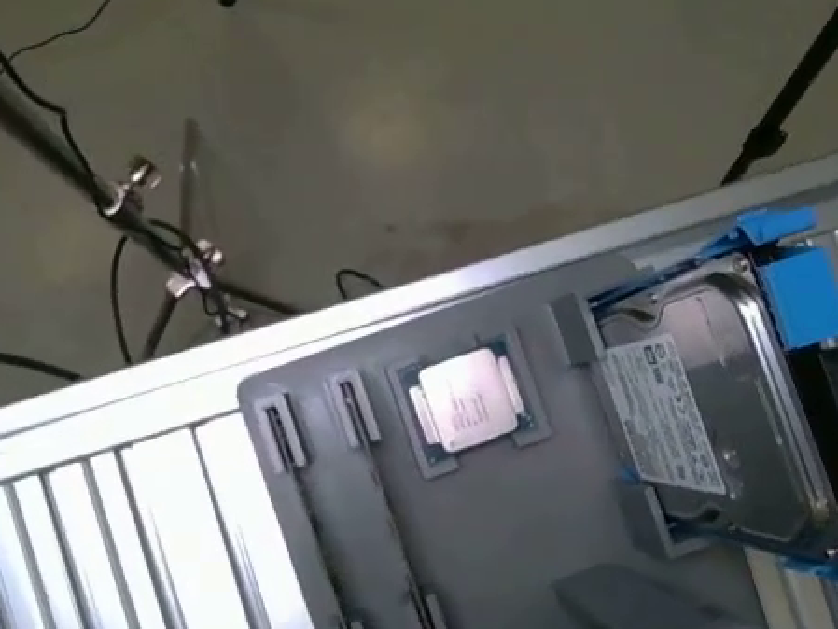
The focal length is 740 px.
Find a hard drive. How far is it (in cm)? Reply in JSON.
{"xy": [695, 411], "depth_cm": 26.7}
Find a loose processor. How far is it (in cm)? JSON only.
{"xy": [461, 400], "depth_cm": 34.8}
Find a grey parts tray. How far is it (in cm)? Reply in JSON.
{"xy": [536, 516], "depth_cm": 35.9}
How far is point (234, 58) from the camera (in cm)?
125.0
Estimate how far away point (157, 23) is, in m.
1.25
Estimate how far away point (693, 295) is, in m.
0.24
